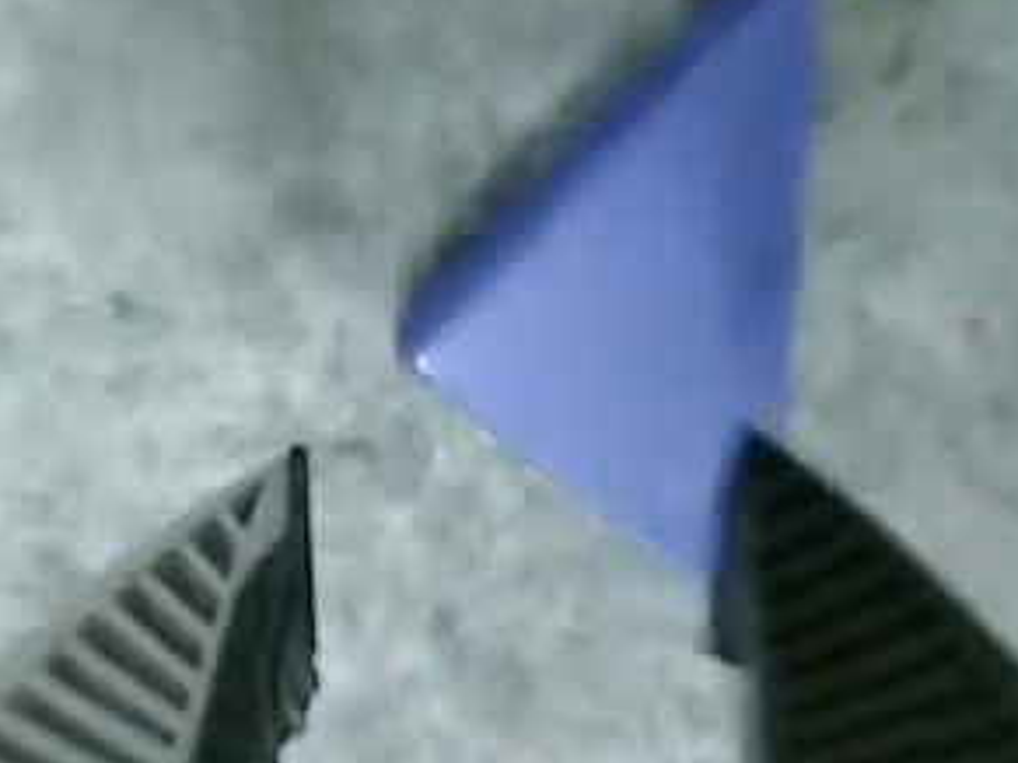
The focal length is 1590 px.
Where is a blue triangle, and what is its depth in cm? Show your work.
Position in the image: (638, 274)
Edges: (533, 463), (817, 85)
Size in the image = sqrt((817 - 533)^2 + (463 - 85)^2) = 473 px
Physical size: about 4.2 cm
Distance = focal length * physical size / size in the image = 1590 * 4.2 / 473 = 14.1 cm
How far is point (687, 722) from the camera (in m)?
0.166
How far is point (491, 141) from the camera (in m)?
0.134
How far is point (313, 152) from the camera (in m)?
0.133
